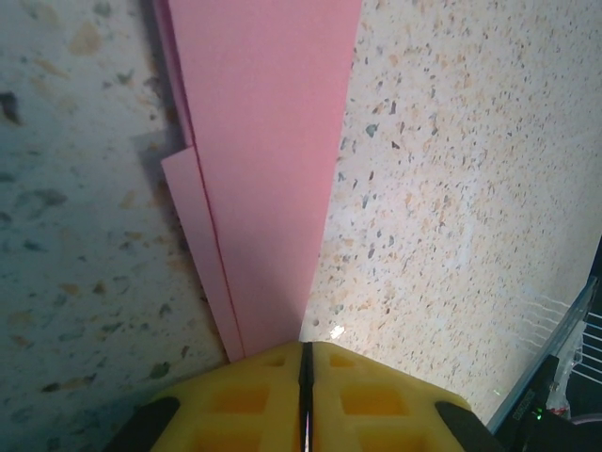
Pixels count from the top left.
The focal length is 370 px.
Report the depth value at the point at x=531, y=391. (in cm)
35.7 cm
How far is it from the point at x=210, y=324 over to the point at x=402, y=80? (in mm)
76 mm
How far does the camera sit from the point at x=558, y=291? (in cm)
34.4 cm
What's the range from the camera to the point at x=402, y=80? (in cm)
9.5 cm
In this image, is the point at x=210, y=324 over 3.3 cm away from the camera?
Yes
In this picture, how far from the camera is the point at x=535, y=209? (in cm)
21.6 cm
